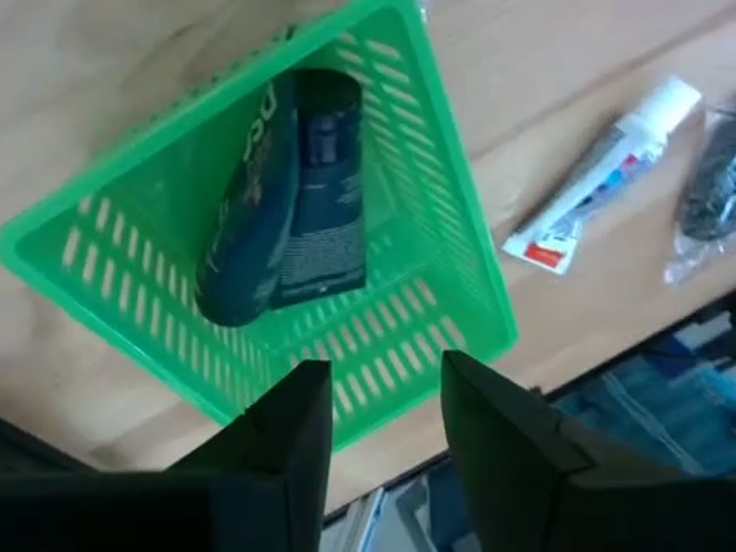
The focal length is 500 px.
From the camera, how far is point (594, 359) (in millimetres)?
384

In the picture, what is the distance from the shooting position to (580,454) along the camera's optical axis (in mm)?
64

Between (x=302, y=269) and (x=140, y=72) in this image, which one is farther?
(x=302, y=269)

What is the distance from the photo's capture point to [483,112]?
21.0cm

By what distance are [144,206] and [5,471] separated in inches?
5.51

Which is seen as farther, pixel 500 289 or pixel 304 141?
pixel 500 289

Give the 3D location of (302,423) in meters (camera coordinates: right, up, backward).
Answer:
(-0.009, -0.021, -0.071)

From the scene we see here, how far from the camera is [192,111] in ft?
0.353

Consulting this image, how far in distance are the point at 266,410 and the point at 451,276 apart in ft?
0.529

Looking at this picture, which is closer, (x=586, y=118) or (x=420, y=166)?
(x=420, y=166)

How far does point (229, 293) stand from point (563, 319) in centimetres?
23.8

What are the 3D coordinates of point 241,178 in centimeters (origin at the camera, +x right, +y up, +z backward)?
(-4.2, 3.2, -16.3)

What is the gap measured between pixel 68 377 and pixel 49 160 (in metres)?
0.110

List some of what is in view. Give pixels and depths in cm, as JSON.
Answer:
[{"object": "dark bottles", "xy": [289, 200], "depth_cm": 15.7}]

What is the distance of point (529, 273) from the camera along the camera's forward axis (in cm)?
28.9

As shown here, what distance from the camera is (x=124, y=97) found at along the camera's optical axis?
0.516ft

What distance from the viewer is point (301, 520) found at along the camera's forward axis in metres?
0.070

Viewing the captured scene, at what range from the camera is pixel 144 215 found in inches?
7.14
